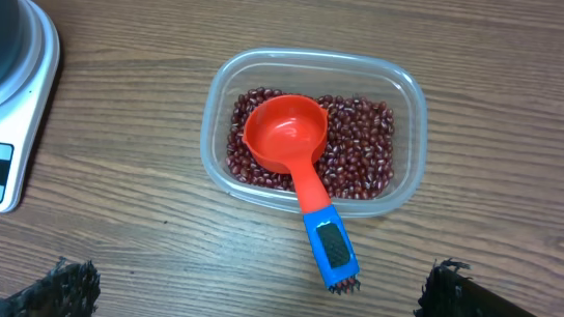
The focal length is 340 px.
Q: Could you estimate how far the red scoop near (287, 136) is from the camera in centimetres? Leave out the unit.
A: 28.0
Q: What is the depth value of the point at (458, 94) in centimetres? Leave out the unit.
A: 32.7
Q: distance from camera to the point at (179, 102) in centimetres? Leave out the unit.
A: 32.9
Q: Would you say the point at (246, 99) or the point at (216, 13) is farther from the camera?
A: point at (216, 13)
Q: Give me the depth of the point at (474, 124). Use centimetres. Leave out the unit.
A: 31.9
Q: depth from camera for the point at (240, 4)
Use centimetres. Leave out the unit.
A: 35.7
